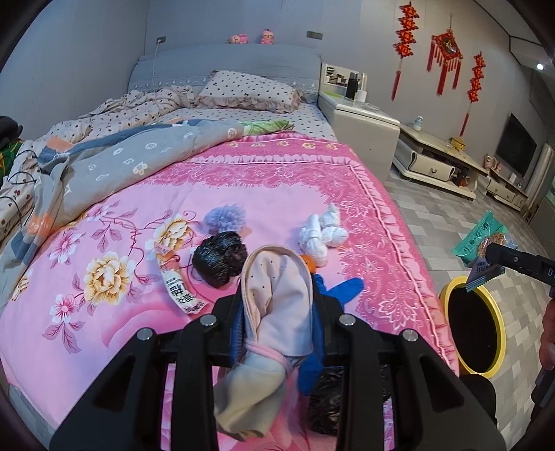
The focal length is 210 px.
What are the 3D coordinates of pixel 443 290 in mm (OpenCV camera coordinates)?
(358, 142, 346)

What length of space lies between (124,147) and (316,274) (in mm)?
748

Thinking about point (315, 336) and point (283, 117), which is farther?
point (283, 117)

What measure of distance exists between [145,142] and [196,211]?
0.46m

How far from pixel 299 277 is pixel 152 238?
0.34 m

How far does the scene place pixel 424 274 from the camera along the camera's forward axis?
0.32 metres

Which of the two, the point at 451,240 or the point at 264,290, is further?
the point at 451,240

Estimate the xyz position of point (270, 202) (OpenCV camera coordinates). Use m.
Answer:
(-0.017, -0.048, 0.445)

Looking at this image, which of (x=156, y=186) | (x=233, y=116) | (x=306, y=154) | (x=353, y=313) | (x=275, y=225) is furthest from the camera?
(x=233, y=116)

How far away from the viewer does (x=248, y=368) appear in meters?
0.07

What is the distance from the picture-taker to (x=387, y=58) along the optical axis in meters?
1.55

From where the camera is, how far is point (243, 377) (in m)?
0.07

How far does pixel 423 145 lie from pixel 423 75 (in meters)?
1.03

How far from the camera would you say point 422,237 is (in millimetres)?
1199

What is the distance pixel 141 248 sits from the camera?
318 mm

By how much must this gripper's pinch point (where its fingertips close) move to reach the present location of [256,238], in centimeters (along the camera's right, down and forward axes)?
(-3.8, -1.1, 23.7)

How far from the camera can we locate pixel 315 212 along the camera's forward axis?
42.2 cm

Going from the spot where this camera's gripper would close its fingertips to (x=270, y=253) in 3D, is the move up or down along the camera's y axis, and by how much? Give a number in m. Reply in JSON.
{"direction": "up", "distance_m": 0.022}

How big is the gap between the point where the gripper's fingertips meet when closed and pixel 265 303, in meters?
0.04

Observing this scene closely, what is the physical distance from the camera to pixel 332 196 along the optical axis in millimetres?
467

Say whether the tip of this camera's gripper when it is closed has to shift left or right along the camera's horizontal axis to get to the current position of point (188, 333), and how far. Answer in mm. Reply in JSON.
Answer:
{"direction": "left", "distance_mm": 32}

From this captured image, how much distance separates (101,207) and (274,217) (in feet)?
1.38

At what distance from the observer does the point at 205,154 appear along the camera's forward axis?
62.3 cm

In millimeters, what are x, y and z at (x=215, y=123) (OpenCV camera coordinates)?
(-249, -405, 754)

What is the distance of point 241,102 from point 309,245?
1.44 m

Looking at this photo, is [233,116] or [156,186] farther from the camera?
[233,116]

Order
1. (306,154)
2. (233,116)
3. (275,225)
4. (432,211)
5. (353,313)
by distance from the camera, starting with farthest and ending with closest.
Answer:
(432,211) > (233,116) > (306,154) > (275,225) > (353,313)
